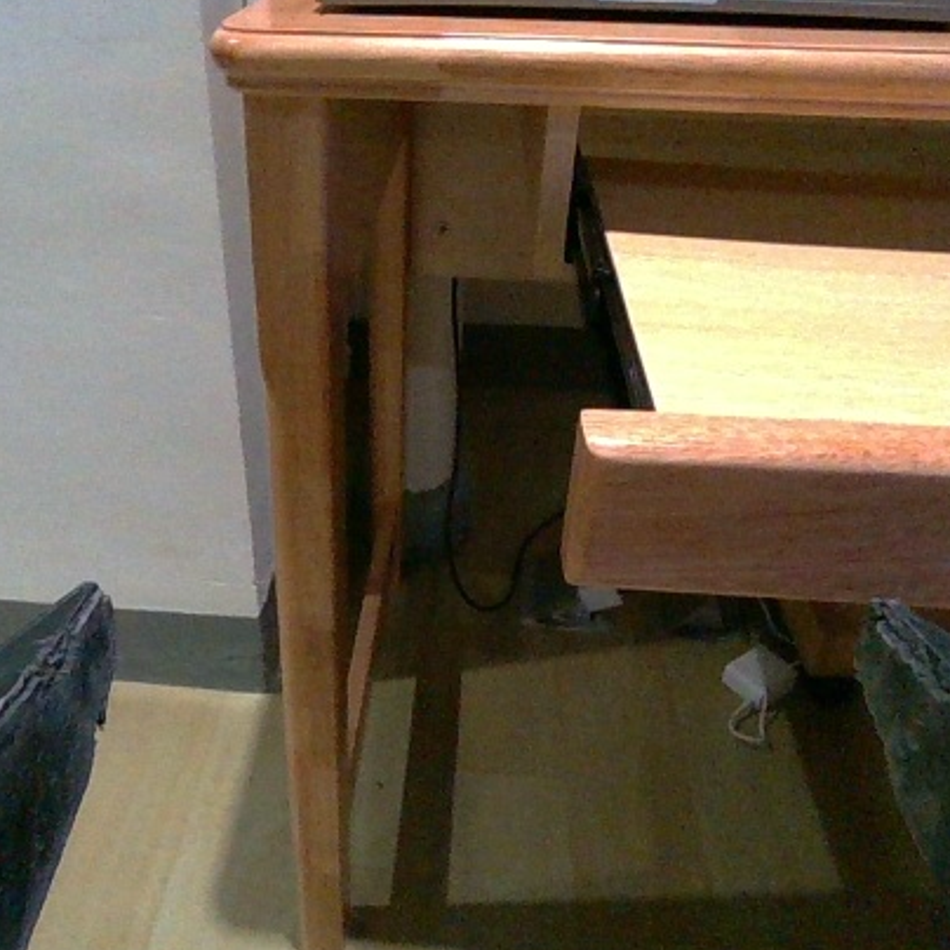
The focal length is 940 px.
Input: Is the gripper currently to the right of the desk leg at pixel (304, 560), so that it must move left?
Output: yes
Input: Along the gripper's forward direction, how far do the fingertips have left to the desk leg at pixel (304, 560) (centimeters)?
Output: 35.4
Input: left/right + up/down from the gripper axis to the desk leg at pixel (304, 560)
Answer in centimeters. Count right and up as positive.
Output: -6.4, -26.7
